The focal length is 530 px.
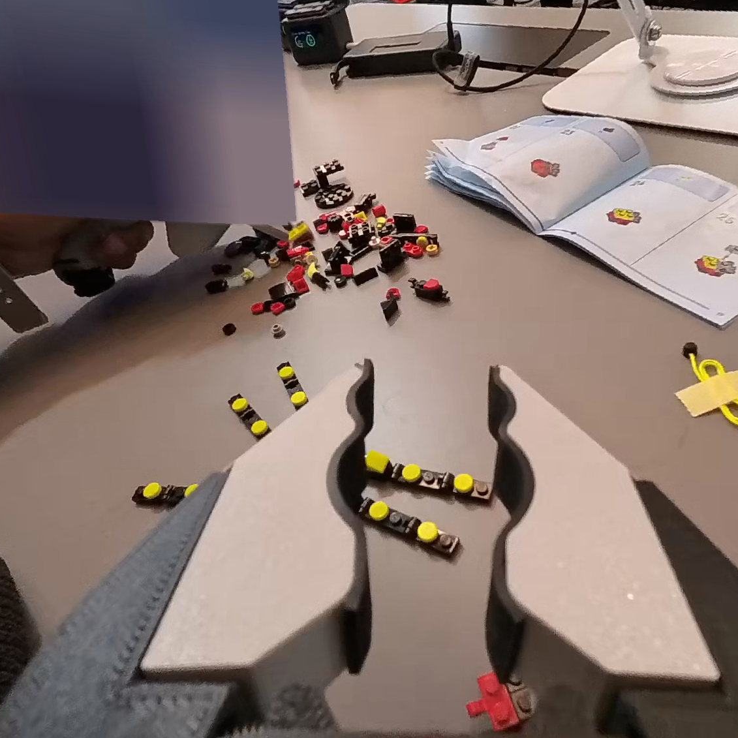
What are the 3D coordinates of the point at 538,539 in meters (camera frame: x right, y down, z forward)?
(0.026, 0.026, 0.076)

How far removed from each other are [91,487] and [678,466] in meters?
0.284

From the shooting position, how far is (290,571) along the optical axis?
0.075 m

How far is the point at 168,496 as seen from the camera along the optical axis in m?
0.260

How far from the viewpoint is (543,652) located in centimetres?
6.4

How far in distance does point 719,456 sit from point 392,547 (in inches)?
5.45

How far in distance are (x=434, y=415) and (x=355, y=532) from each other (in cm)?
17.8

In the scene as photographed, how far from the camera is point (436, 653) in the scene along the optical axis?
0.577 feet

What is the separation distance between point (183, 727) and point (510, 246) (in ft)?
1.064

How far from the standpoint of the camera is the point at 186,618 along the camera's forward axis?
70 mm

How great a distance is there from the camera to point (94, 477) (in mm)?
294

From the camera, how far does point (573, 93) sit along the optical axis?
18.30 inches

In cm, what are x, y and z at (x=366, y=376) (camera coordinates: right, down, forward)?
(0.1, 0.3, 12.7)

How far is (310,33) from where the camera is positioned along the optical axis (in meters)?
0.711

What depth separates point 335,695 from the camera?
177 mm

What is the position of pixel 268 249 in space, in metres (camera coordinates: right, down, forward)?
(-0.070, -0.086, 0.414)
